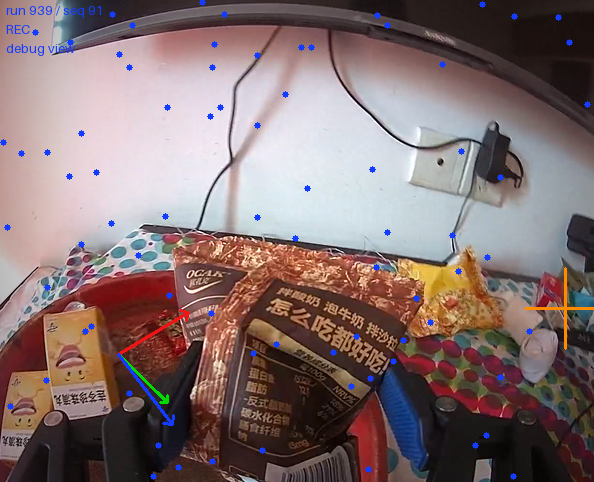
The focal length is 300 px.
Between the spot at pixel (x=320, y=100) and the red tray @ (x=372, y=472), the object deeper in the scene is the spot at pixel (x=320, y=100).
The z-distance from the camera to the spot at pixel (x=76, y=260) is 16 inches.
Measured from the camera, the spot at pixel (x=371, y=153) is 16 inches away.
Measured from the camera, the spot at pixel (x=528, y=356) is 9 inches away.
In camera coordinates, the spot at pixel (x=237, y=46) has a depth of 13 inches.
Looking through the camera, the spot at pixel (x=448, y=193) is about 16 inches away.
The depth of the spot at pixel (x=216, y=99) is 15 inches.
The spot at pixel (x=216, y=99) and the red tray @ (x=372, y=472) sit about 18 inches from each other.
